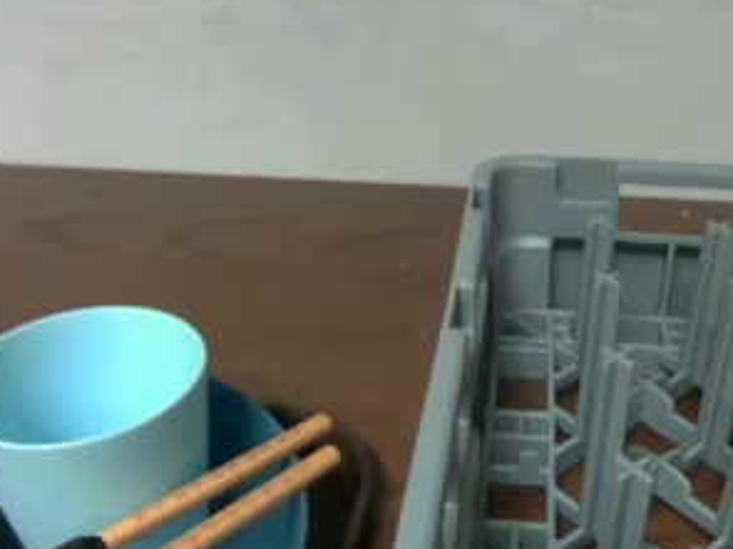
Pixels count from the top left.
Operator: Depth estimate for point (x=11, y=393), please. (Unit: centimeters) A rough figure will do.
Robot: 28 centimetres
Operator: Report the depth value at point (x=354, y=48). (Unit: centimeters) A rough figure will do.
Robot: 57 centimetres
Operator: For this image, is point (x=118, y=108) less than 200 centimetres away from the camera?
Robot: yes
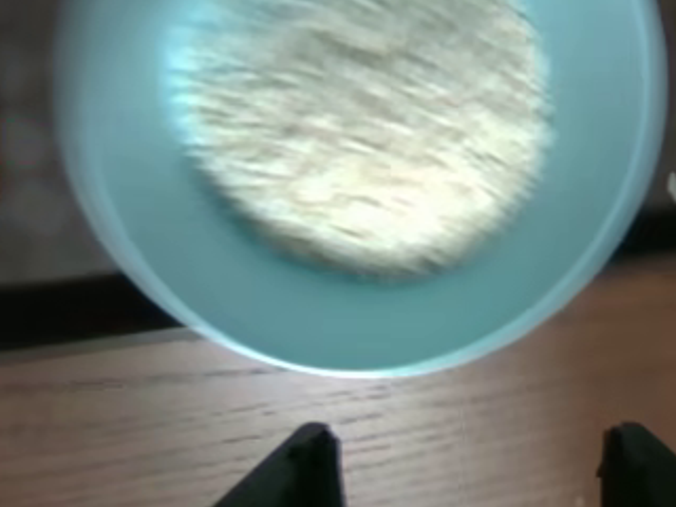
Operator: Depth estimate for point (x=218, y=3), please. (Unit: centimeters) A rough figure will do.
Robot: 16 centimetres
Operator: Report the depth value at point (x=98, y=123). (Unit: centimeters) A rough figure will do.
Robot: 15 centimetres
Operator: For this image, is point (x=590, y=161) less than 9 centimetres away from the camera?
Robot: no
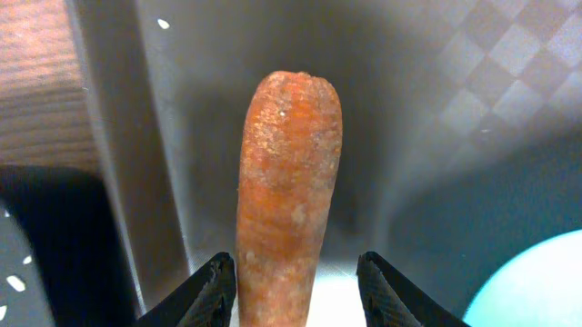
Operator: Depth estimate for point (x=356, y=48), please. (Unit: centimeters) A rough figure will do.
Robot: 10 centimetres
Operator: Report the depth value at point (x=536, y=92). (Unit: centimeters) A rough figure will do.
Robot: 9 centimetres
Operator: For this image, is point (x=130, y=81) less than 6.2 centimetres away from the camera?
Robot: no
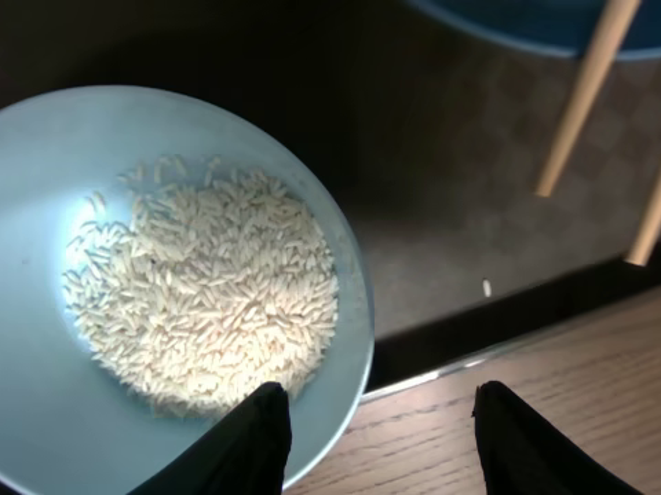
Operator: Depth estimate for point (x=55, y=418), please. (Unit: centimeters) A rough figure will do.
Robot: 15 centimetres
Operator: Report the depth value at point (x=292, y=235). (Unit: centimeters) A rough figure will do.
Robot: 15 centimetres
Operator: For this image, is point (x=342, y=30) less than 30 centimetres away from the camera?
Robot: yes
